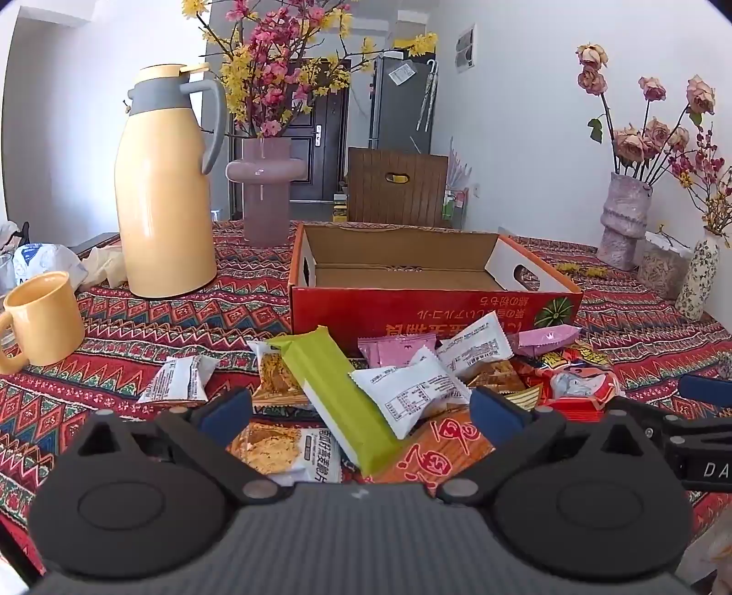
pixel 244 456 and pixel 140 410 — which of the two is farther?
pixel 140 410

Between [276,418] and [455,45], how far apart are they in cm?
291.4

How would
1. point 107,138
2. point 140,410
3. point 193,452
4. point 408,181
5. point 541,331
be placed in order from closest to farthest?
point 193,452, point 140,410, point 541,331, point 408,181, point 107,138

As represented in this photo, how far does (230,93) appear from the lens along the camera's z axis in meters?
0.449

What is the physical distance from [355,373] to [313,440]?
57mm

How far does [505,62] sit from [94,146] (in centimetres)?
325.7

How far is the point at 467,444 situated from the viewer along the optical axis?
194 mm

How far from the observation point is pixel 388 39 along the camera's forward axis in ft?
10.722

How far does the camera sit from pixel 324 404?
22.7cm

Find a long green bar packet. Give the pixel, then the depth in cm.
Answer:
(333, 393), 22.8 cm

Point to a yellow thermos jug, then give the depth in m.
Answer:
(165, 192), 0.351 m

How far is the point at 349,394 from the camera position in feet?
0.750

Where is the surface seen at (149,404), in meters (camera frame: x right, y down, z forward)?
(-0.177, 0.082, 0.236)

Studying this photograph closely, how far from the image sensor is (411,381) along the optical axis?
23.3 cm

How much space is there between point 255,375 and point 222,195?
10.661 ft

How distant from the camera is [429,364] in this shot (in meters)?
0.248

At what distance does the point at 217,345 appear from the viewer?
323 mm

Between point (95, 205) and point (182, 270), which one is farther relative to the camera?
point (95, 205)

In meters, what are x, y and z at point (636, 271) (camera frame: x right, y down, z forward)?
(0.720, -0.090, 0.681)

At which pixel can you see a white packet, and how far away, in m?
[406,393], 0.226 m
